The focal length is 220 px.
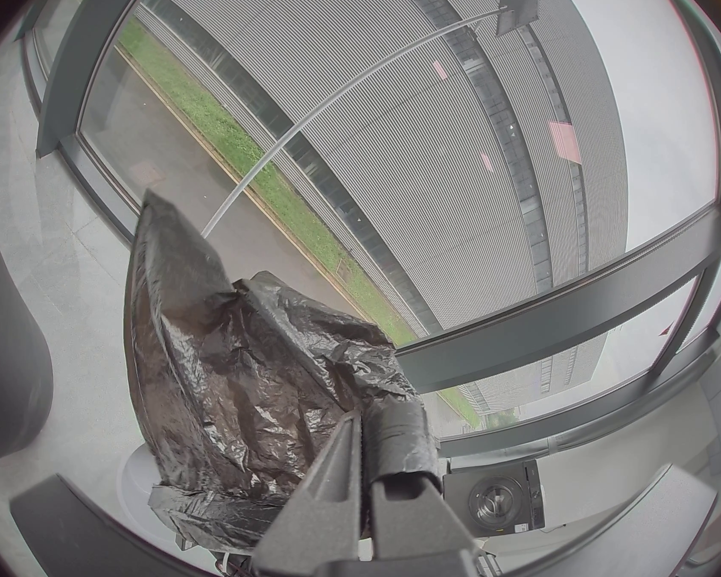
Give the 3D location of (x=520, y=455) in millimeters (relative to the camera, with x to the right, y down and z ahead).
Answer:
(1392, 1428, 1347)

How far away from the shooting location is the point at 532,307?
0.577m

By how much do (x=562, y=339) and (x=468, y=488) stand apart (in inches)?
70.61

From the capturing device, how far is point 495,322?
0.633m

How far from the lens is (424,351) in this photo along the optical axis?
729mm

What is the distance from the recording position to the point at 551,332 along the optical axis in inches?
19.35

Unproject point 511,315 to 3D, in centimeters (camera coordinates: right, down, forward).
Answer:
(47.4, 8.2, 61.0)

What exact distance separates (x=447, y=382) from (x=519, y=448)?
68.38 inches

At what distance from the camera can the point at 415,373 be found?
0.694 m

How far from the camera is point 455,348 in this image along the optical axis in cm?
66.5

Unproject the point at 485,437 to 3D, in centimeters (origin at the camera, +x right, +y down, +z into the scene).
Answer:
(104.9, 123.0, 146.4)

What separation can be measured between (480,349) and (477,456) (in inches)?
70.43

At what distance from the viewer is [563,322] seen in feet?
1.586

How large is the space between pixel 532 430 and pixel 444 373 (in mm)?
1560

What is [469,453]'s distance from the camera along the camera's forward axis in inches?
58.36

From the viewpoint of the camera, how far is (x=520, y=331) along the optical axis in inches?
22.00
